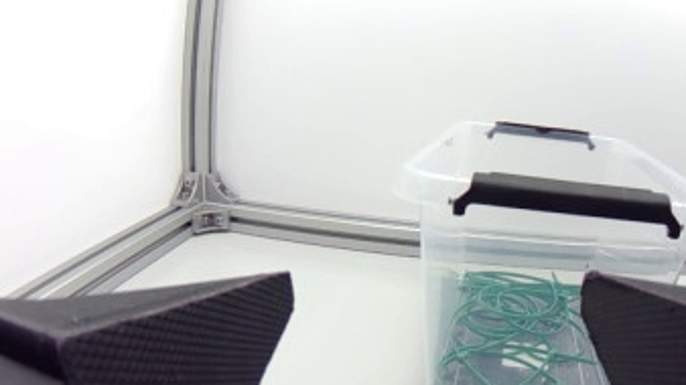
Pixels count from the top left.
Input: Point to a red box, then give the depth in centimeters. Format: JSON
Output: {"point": null, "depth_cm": null}
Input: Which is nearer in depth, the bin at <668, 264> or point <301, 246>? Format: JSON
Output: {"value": "bin at <668, 264>"}
